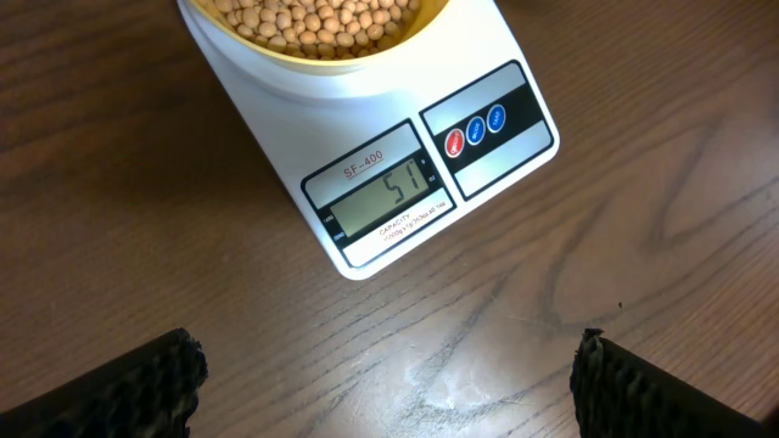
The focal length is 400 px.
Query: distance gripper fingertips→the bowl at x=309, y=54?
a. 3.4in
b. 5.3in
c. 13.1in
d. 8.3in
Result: b.
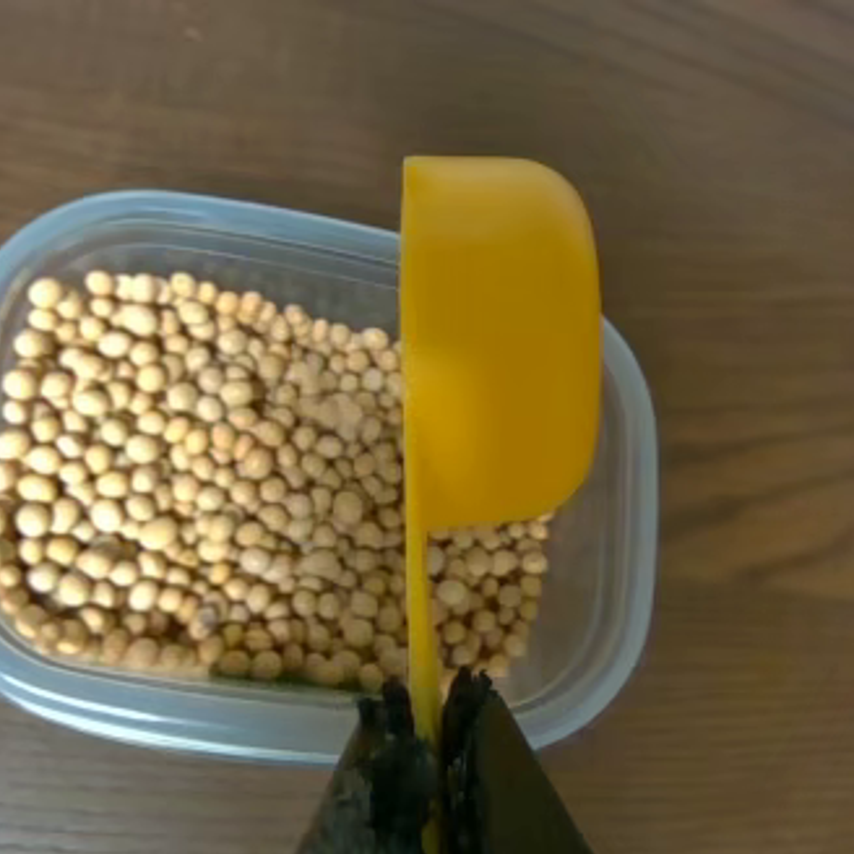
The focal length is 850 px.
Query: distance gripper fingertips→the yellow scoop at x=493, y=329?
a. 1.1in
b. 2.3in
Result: b.
